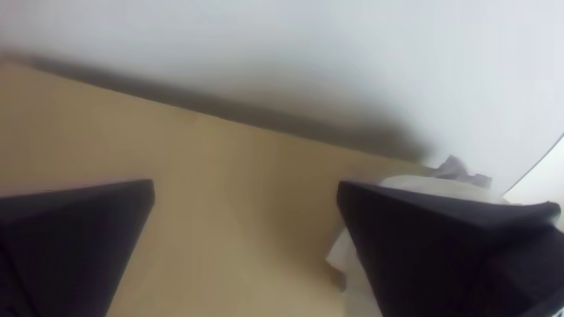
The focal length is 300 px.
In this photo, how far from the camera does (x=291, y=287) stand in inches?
15.01

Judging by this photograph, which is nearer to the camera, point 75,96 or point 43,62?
point 75,96

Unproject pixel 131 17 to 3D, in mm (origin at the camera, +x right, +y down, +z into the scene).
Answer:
(-308, -284, 508)

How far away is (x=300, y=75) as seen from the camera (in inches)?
22.49

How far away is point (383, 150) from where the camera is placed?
706 millimetres

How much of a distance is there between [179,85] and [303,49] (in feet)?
1.015

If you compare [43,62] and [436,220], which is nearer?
[436,220]

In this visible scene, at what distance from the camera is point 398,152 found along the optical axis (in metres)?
0.701

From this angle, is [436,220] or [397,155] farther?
[397,155]

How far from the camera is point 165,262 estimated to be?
37.0cm

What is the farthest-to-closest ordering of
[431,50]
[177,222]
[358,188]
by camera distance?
[431,50] → [177,222] → [358,188]

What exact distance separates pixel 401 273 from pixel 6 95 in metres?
0.786

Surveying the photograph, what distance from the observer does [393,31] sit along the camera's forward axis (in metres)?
0.453

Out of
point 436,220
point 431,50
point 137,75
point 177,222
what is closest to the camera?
point 436,220

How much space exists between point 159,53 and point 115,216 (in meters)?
0.598

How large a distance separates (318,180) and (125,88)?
0.552 m

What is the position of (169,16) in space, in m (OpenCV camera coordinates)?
(-0.216, -0.270, 0.499)

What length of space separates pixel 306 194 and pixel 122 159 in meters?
0.304

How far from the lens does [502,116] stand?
1.785 ft

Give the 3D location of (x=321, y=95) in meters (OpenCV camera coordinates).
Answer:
(0.082, -0.129, 0.602)

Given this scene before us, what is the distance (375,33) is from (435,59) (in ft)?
0.426

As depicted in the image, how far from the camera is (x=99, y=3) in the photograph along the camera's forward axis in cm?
48.5

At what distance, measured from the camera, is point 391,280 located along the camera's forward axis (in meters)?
0.078
